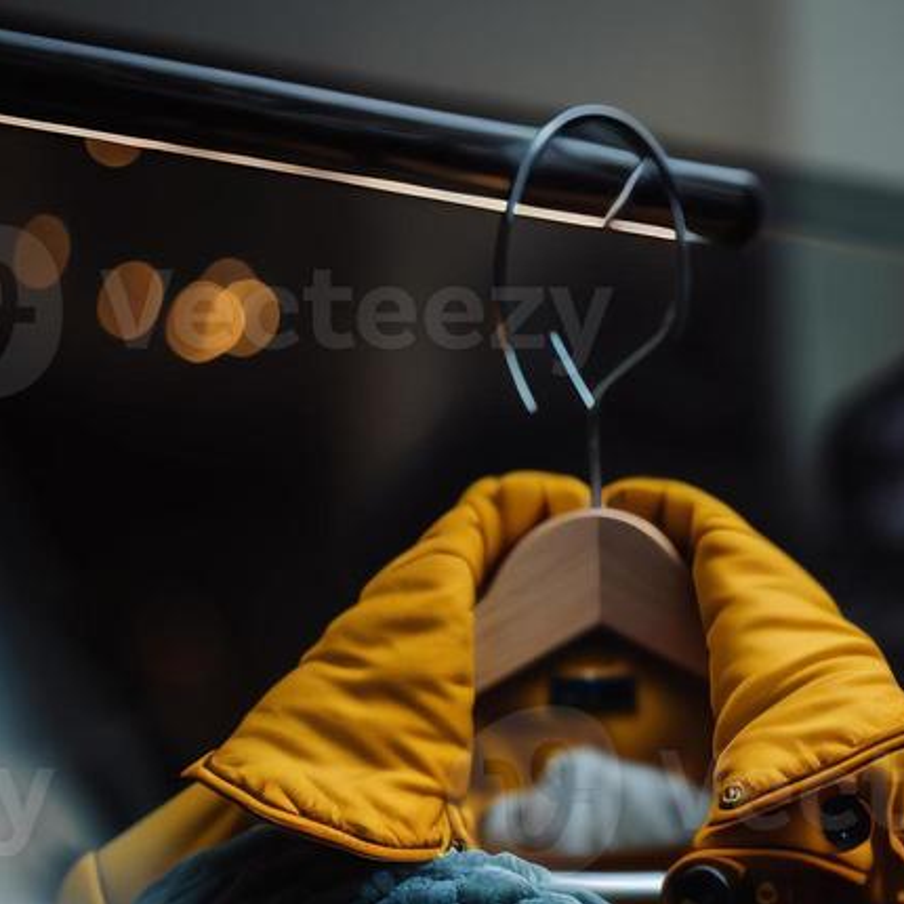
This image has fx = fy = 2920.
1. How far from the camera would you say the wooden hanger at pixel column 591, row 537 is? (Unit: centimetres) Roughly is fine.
It's 129 centimetres away.
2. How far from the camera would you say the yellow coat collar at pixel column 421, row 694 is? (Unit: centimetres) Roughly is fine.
It's 118 centimetres away.
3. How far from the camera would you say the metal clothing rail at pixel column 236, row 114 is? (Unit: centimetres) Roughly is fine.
It's 124 centimetres away.
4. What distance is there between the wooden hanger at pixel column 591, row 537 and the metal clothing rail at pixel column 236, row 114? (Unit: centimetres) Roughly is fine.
Somewhere around 23 centimetres.
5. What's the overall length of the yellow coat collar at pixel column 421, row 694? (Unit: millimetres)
Best guess, 282 millimetres.
